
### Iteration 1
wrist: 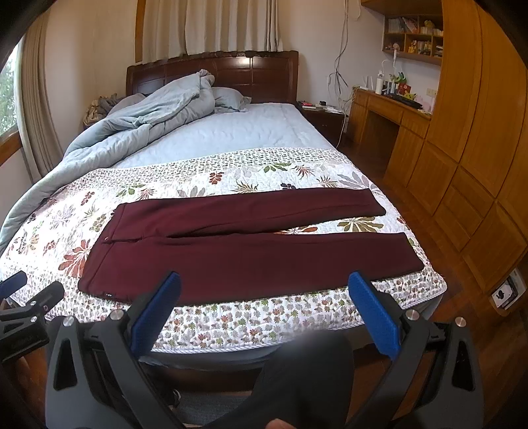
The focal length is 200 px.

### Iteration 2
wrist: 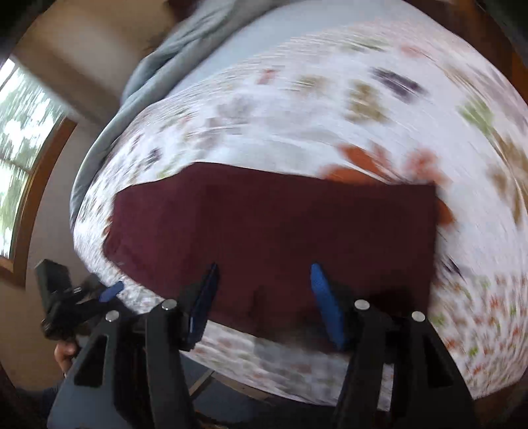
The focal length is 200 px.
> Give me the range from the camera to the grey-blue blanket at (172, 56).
78 centimetres from the camera.
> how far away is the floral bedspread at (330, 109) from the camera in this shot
The floral bedspread at (330, 109) sits about 25 centimetres away.
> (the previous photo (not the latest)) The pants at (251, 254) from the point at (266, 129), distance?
Around 93 centimetres, point to point.
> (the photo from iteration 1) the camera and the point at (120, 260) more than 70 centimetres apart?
No.
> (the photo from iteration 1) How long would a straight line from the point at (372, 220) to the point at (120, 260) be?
70 centimetres or so.
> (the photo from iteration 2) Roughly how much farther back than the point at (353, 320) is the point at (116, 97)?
Something like 107 centimetres.
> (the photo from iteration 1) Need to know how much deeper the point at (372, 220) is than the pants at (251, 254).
Approximately 9 centimetres.
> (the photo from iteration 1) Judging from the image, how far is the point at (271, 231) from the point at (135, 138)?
About 104 centimetres apart.
